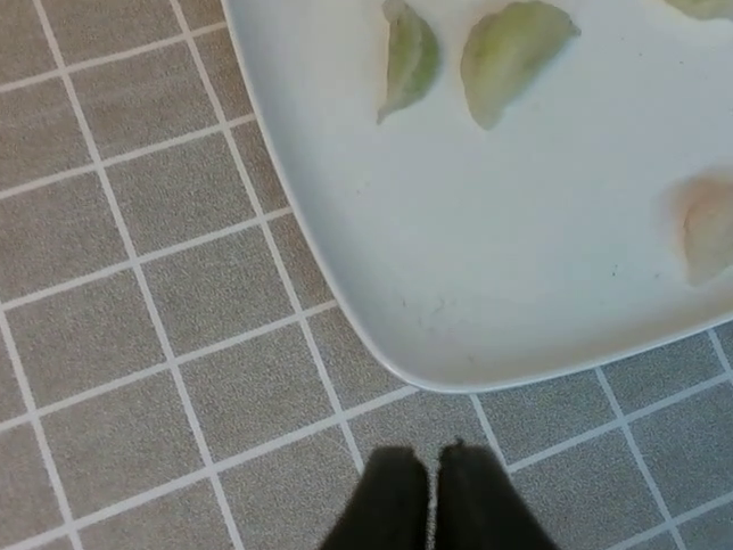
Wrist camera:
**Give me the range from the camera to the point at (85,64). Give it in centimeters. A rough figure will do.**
39 centimeters

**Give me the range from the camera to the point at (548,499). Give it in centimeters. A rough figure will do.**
37 centimeters

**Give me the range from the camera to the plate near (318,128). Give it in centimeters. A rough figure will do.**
39 centimeters

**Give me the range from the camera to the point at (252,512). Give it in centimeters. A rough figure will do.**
35 centimeters

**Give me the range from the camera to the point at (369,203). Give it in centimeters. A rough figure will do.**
38 centimeters

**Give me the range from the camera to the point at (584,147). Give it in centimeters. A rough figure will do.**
39 centimeters

